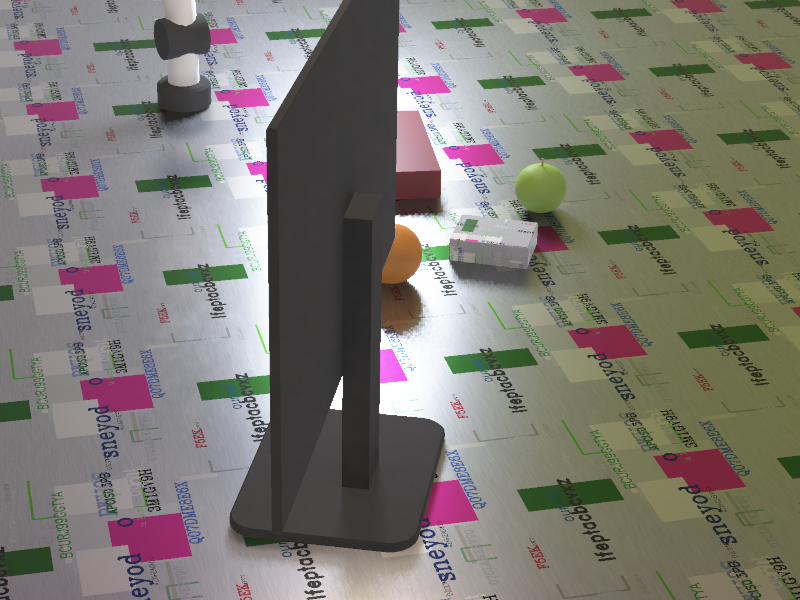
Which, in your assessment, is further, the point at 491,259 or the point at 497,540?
the point at 491,259

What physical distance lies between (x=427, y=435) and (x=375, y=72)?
0.352 meters

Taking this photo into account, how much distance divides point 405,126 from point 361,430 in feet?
2.672

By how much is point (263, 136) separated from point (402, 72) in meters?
0.310

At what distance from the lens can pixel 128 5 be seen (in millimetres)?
2957

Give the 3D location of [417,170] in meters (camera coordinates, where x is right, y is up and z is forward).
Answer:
(0.021, 0.158, 2.306)

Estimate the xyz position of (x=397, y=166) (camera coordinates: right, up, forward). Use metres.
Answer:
(-0.003, 0.164, 2.316)

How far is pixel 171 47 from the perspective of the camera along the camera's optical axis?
8.231 ft

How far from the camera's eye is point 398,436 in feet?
5.919

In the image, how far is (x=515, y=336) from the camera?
200.9cm

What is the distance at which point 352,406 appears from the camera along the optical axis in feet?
5.523

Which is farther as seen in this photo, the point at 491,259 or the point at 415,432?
the point at 491,259

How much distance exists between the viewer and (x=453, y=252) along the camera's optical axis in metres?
2.163

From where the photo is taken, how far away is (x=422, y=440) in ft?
5.901

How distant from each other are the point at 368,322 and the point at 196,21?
996 millimetres

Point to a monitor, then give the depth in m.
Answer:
[335,306], 1.611 m

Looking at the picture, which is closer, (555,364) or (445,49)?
(555,364)

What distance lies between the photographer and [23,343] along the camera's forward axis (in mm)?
1975
